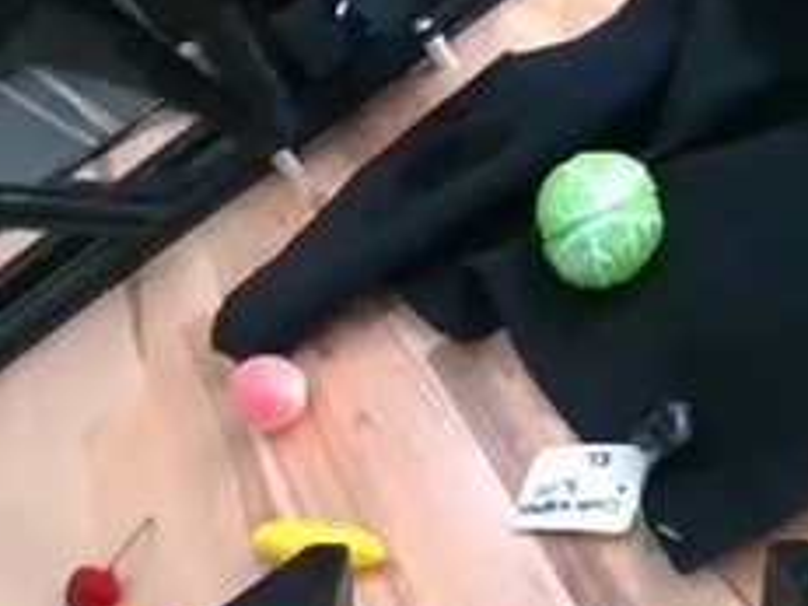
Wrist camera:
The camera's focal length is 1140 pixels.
(1) A crop window starts centred on the image; to move it farther from the pink ball located at <271, 387>, should it slide left or right?
Solution: Right.
(2) If this shot were printed on clear film and looked at from the front, would the pink ball located at <271, 387> appear on the right or left of the lime-green ball located at <596, 197>?
Solution: Left.
(3) Compared with the lime-green ball located at <596, 197>, does the pink ball located at <271, 387> have more room between it and the photo's top edge?
Solution: Yes.
